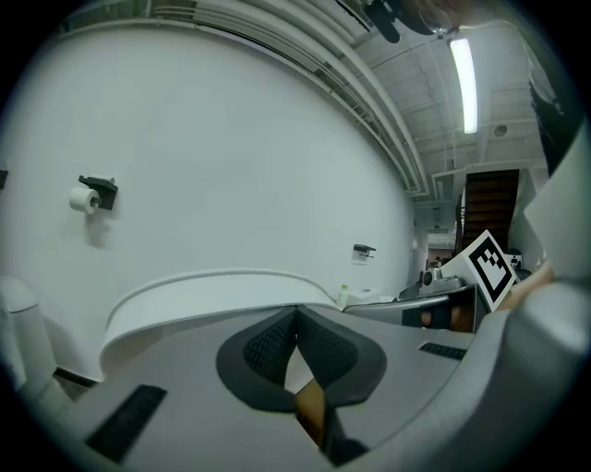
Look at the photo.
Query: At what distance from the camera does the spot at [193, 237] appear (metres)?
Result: 0.52m.
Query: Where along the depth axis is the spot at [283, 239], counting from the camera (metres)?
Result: 0.77m.
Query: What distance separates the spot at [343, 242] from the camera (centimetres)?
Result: 109cm.
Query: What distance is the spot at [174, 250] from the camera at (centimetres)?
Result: 47cm.
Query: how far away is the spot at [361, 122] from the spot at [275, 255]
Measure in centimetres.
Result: 169cm.
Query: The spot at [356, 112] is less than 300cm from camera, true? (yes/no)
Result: Yes.
